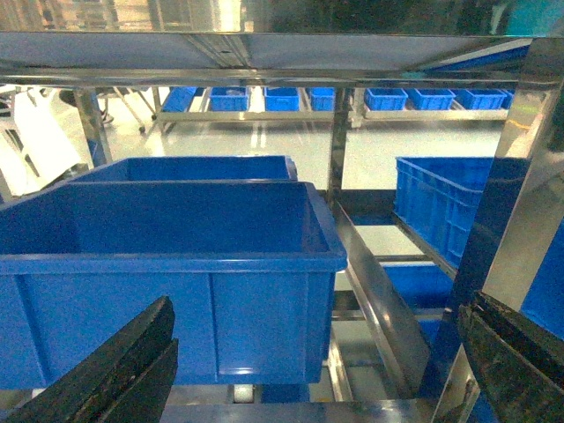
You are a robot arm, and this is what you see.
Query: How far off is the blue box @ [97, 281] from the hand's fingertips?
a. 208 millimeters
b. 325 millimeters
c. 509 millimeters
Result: b.
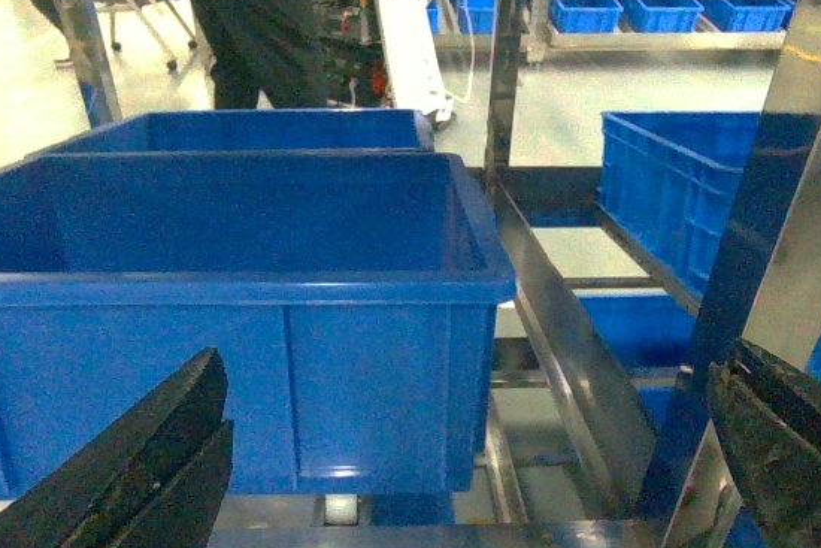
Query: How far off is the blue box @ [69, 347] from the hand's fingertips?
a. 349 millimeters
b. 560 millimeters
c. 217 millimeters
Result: a.
